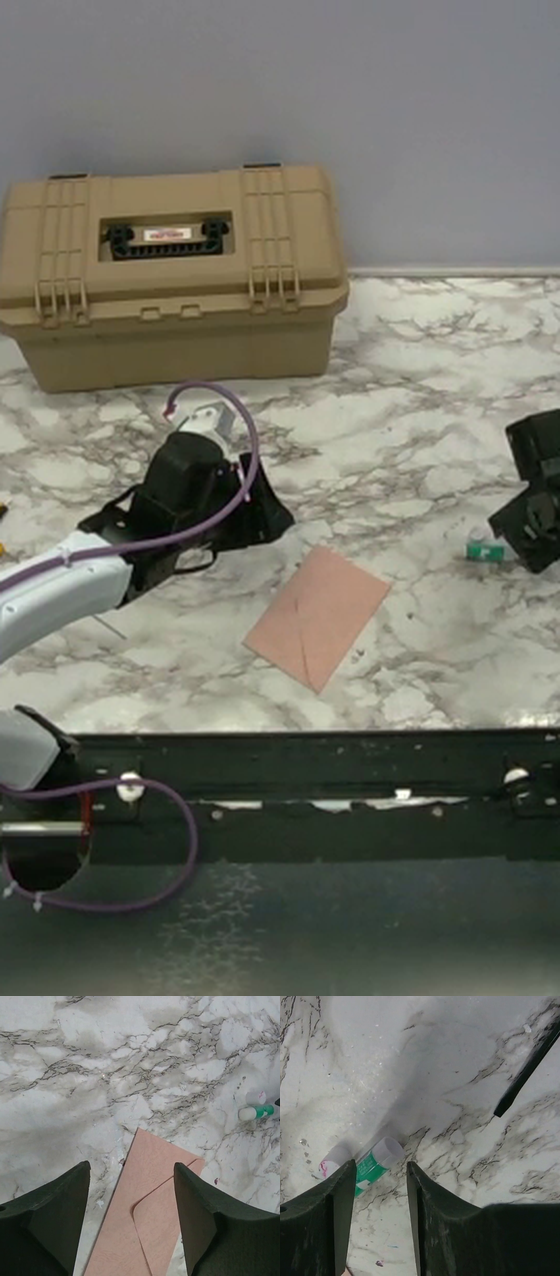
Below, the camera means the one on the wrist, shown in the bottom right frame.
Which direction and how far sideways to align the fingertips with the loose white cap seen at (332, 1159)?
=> 3.6 cm to the left
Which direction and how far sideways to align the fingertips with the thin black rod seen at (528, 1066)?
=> 8.4 cm to the right
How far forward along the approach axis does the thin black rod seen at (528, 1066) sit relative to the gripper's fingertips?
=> 3.1 cm
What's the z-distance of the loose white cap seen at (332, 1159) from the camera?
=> 16.6 cm
